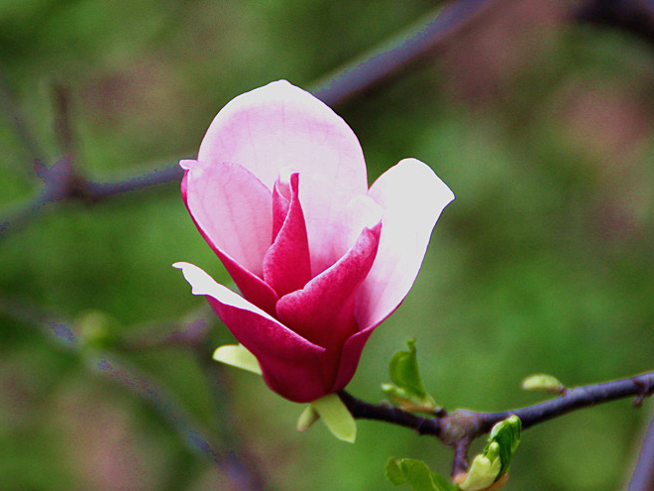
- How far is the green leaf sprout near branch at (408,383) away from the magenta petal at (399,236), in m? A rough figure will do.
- My estimate is 0.04 m.
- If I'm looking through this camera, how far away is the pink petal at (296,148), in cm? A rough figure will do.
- I'd say 29 cm.
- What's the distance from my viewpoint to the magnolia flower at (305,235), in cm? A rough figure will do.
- 28 cm, roughly.
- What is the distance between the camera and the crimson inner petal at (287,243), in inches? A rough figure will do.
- Its depth is about 11 in.
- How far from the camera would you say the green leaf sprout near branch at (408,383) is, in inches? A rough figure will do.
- The camera is 12 in from the green leaf sprout near branch at (408,383).
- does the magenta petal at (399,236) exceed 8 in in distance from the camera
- Yes.
